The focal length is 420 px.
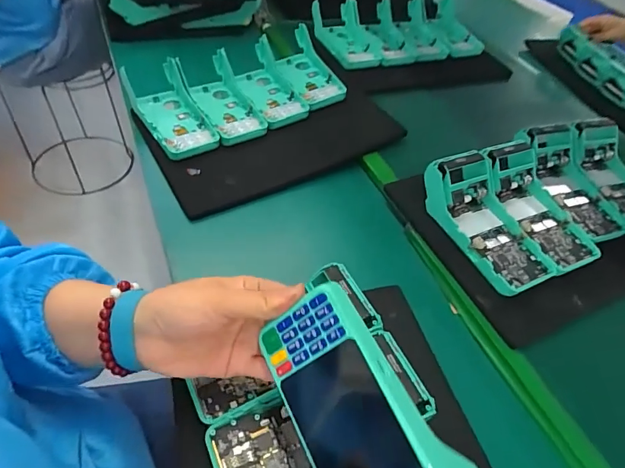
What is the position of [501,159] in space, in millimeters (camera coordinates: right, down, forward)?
(236, -93, 518)

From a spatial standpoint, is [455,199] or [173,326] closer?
[173,326]

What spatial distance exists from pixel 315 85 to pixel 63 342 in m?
0.55

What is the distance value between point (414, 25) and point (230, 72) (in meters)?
0.48

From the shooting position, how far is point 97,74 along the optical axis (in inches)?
73.83

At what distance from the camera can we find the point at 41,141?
1513mm

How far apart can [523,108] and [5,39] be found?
1.24 m

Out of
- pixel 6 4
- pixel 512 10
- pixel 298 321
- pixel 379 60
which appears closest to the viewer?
pixel 298 321

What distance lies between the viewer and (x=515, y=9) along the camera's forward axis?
1261 millimetres

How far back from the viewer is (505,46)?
4.388 ft

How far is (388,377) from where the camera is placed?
0.26 m

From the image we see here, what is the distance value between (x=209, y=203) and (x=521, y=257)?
0.38 metres

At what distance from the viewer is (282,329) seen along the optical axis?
289 millimetres

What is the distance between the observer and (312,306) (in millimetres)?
278

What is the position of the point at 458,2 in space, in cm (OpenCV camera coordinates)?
(42.5, -67.6, 121.6)

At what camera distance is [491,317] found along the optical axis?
17.19 inches

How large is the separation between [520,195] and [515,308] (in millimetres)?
179

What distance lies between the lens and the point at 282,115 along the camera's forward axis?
0.64 metres

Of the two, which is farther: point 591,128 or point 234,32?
point 234,32

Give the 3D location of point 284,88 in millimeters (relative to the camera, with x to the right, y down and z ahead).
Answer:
(-45, -240, 685)

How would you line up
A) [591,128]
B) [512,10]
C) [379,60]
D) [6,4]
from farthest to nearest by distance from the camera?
[512,10] → [6,4] → [379,60] → [591,128]

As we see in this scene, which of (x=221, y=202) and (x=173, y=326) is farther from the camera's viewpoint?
(x=221, y=202)

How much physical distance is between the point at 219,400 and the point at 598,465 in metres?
0.33
